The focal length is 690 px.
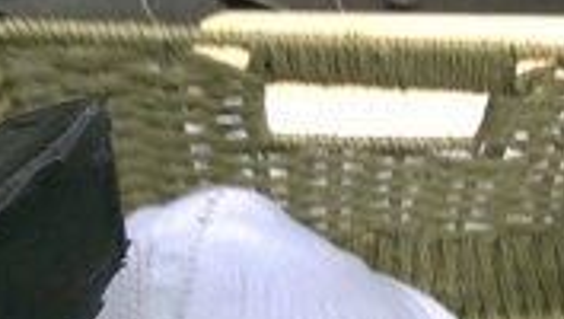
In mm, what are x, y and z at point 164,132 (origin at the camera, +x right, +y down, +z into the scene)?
(-40, -10, 257)

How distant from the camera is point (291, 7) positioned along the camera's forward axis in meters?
1.424

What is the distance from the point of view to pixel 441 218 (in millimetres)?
293

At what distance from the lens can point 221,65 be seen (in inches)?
9.20

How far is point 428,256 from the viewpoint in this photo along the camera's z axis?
0.299m

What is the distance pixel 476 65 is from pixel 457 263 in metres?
0.106

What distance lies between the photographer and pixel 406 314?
22.8cm

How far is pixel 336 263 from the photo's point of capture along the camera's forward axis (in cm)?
21.4

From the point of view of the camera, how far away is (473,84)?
23.1 cm

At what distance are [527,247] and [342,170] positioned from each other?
0.098m

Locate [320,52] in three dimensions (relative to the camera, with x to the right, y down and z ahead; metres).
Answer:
(0.013, -0.035, 0.226)

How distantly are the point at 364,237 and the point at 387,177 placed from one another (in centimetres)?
3.9

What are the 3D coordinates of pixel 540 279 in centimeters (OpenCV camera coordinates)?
(11.3, 5.3, 29.2)

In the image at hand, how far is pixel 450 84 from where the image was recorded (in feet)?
0.757

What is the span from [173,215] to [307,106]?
15.6cm

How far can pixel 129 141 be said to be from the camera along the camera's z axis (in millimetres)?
261

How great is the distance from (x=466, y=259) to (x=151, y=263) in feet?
0.494

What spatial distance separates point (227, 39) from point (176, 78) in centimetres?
2.3
